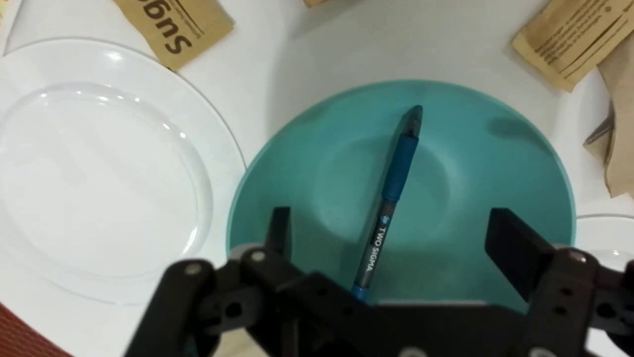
Prompt: What distance is the pen at (398, 169) from the camera at (millimeters)? No need to be exact. Just the number.
Response: 202

Prompt: Can you tell how far the spot at pixel (197, 123) is from the camera (millimeters)? No need to be exact. Just the number.
Response: 218

Prompt: Is it the spot at pixel (49, 247) or the teal bowl at (297, 169) that's closer to the camera?
Response: teal bowl at (297, 169)

Prompt: What's the camera's distance to the spot at pixel (307, 157) (millimeters)? No need to be exact. Just the number.
Response: 203

Prompt: Now find how far the spot at pixel (197, 123) is from the teal bowl at (297, 169). [millimeters] No need to be exact. Just the number.
Response: 69

Prompt: How far does the camera sit from the spot at pixel (403, 157) (millimeters)? No need to be exact. Just the number.
Response: 200

